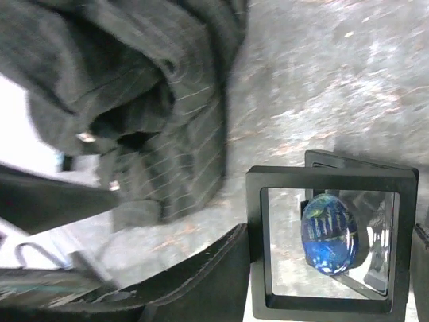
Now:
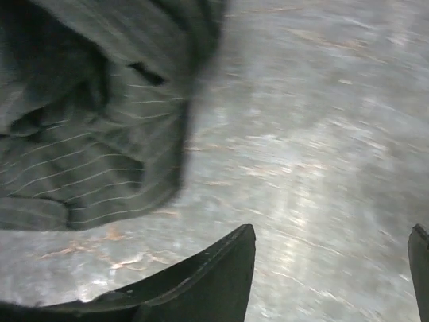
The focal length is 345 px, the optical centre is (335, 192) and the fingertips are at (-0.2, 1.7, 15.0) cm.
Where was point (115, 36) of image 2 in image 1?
[141, 36]
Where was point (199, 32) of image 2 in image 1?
[222, 25]
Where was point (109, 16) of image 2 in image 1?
[131, 20]
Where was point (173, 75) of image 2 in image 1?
[185, 61]
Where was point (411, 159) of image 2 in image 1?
[422, 103]
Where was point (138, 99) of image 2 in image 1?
[179, 96]
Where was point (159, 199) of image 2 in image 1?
[209, 190]
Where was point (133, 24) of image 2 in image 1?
[149, 22]
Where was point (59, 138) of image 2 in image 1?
[155, 148]
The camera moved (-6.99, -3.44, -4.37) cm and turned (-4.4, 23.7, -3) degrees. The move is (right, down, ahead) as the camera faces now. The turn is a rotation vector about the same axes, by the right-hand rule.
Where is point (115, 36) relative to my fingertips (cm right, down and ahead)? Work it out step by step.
In image 1: (141, 36)
Lens distortion: small
Corrected for the turn = (141, 36) rotated by (4.4, -23.7, 3) degrees = (-129, -99)
Disparity in x = -129 - 115 = -244 px
Pixels from centre = -129 - 335 = -464 px
Depth = (focal length * move right - pixels from centre * move ahead) / disparity = (345 * (-6.99) - (-464) * (-4.37)) / (-244) = (-2411.55 - 2027.68) / (-244) = -4439.23 / (-244) = 18.2 cm
Right of the camera = (x - centre x) * depth / focal length = (115 - 335) * 18.2 / 345 = -11.6 cm
Down from the camera = (y - centre y) * depth / focal length = (36 - 192) * 18.2 / 345 = -8.2 cm
From the fingertips = (right, down, depth) - fingertips = (-11.6, -8.2, 18.2) - (-0.2, 1.7, 15.0) = (-11.4, -9.9, 3.2) cm
Would the fingertips close on that exact spot? no
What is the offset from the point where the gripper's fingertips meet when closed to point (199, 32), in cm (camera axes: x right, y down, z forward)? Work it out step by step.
In image 1: (222, 25)
Lens distortion: small
Corrected for the turn = (222, 25) rotated by (4.4, -23.7, 3) degrees = (28, -74)
Disparity in x = 28 - 199 = -171 px
Pixels from centre = 28 - 335 = -307 px
Depth = (focal length * move right - pixels from centre * move ahead) / disparity = (345 * (-6.99) - (-307) * (-4.37)) / (-171) = (-2411.55 - 1341.59) / (-171) = -3753.14 / (-171) = 21.9 cm
Right of the camera = (x - centre x) * depth / focal length = (199 - 335) * 21.9 / 345 = -8.6 cm
Down from the camera = (y - centre y) * depth / focal length = (32 - 192) * 21.9 / 345 = -10.2 cm
From the fingertips = (right, down, depth) - fingertips = (-8.6, -10.2, 21.9) - (-0.2, 1.7, 15.0) = (-8.4, -11.9, 6.9) cm
Would the fingertips close on that exact spot? no
